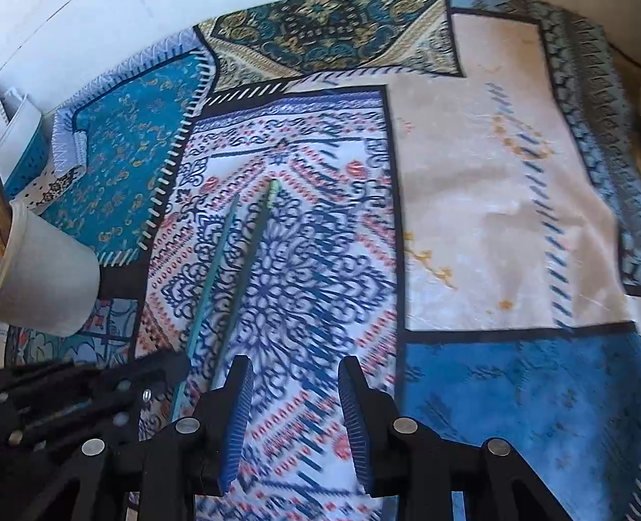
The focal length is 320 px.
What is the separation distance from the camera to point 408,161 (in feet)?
0.66

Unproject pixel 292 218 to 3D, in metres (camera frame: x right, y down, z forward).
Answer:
(-0.018, -0.026, 0.197)

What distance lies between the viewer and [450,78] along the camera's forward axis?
227mm

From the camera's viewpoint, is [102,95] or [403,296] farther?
[102,95]

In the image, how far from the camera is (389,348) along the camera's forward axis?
0.516 ft

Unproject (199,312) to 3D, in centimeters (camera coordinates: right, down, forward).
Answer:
(-7.5, 3.2, 18.5)

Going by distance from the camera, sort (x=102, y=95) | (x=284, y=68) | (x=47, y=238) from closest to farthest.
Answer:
(x=47, y=238), (x=284, y=68), (x=102, y=95)

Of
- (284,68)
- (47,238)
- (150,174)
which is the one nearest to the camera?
(47,238)

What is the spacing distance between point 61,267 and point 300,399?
19.1cm

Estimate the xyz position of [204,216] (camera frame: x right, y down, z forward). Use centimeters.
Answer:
(-8.1, -3.2, 21.0)

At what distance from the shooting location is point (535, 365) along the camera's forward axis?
138 mm

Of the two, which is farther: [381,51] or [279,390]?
[381,51]

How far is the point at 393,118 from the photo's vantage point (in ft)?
0.71

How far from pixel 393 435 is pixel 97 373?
0.15m

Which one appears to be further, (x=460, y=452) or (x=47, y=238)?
(x=47, y=238)

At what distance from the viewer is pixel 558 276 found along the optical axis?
0.502ft

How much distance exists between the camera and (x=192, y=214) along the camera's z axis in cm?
21.1

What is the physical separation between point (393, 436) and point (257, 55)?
1.118ft

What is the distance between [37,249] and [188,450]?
0.19 m

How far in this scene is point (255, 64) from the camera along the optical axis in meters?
0.28

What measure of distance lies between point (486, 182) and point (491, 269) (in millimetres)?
61

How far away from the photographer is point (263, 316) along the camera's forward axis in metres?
0.18

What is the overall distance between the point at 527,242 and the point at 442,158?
0.256 feet
